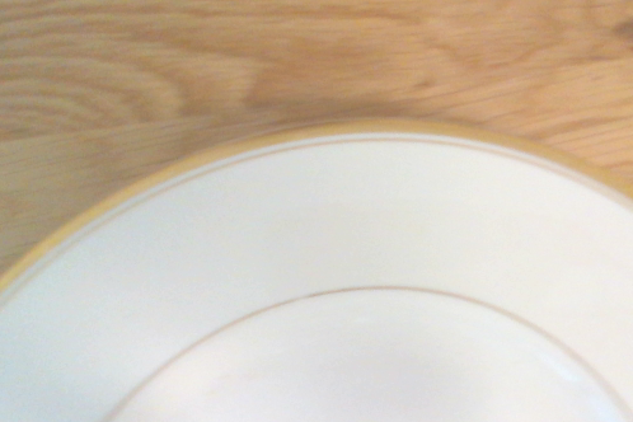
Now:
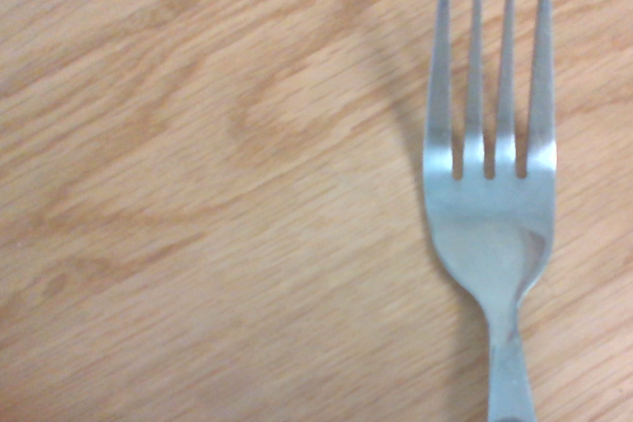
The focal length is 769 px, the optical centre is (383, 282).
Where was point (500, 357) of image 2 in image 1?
out of view
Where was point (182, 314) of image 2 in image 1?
out of view
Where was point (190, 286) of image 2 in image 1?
out of view
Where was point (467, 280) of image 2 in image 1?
out of view
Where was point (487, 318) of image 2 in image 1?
out of view
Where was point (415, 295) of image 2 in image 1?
out of view
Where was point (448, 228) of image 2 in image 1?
out of view
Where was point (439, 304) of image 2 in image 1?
out of view
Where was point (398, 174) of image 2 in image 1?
out of view
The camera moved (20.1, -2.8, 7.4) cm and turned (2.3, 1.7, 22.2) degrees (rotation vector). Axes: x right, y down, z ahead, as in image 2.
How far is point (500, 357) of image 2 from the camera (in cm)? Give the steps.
Same point in image 1: out of view, so can't triangulate
Estimated depth ≈ 14.8 cm
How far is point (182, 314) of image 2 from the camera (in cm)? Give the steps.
Same point in image 1: out of view, so can't triangulate
Estimated depth ≈ 15.3 cm
